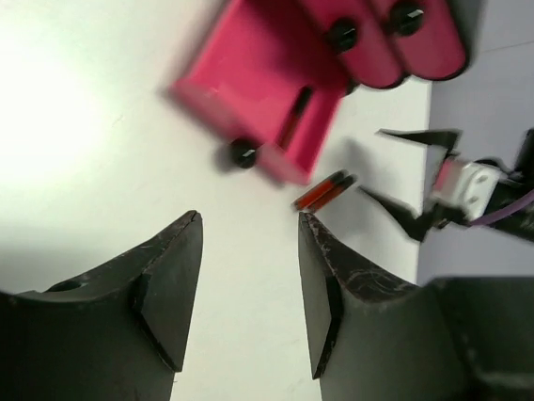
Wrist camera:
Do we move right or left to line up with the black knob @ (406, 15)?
right
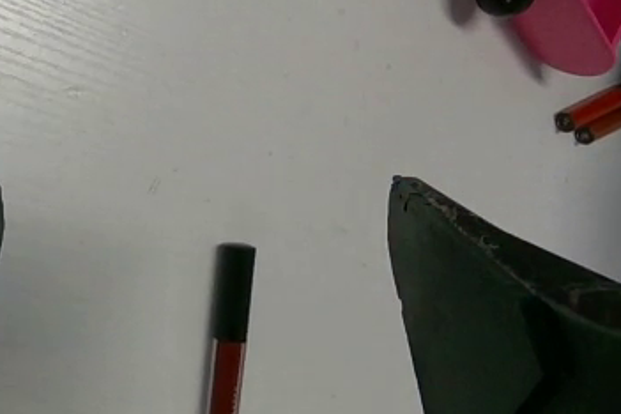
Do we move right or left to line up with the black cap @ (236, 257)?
right
